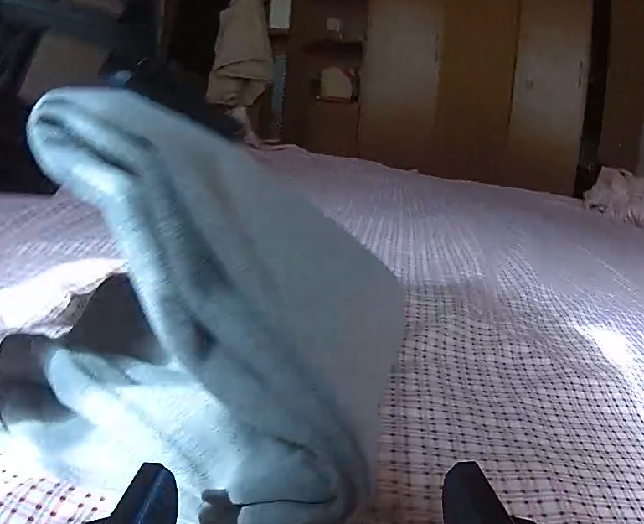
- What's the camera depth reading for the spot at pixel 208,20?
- 3.12 metres
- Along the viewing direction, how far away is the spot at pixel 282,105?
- 3.31 metres
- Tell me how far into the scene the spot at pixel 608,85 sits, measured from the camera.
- 2.60 metres
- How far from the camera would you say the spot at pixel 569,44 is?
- 2.62 metres
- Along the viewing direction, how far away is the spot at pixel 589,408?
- 0.25 metres
